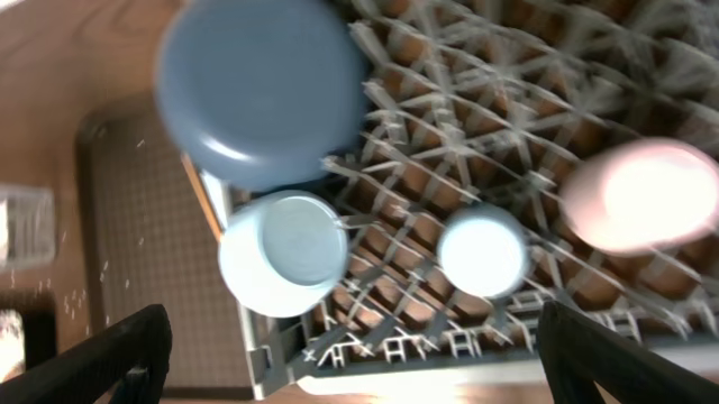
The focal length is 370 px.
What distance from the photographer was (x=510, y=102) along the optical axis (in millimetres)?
338

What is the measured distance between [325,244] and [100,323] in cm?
41.9

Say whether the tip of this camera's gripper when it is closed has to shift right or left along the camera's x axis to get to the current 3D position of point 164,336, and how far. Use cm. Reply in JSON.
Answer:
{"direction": "left", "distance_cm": 4.6}

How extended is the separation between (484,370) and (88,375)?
13.27 inches

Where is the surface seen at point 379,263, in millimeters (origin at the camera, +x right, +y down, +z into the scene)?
(25, 67, 387)

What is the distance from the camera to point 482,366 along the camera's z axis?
1.088ft

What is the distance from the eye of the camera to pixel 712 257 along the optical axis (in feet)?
0.952

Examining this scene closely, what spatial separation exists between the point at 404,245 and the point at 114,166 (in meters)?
0.441

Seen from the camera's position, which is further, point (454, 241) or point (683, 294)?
point (683, 294)

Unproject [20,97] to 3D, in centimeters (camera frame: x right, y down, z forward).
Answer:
(-57.0, -17.5, 61.5)

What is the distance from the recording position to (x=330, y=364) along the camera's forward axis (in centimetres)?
40.0

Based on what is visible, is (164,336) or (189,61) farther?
(189,61)

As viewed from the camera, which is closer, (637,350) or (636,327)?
(637,350)

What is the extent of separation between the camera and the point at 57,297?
56.1cm

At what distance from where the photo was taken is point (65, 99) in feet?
1.882

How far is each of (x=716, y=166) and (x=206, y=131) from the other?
34.1cm

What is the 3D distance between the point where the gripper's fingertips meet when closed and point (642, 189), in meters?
0.207

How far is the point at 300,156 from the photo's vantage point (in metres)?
0.316

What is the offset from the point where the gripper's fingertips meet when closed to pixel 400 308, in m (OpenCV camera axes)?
(0.045, 0.074, 0.274)

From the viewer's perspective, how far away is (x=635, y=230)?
212mm

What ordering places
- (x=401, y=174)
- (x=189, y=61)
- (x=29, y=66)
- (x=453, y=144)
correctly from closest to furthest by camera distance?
(x=189, y=61) < (x=453, y=144) < (x=401, y=174) < (x=29, y=66)

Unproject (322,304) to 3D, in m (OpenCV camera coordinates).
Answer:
(-0.036, 0.114, 0.398)

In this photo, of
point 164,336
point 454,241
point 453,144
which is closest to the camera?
point 164,336

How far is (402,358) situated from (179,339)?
0.299 metres

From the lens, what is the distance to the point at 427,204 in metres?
0.369

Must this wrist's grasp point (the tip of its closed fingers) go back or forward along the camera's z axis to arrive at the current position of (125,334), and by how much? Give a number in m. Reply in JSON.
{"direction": "back", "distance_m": 0.020}

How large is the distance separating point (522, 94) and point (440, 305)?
0.217m
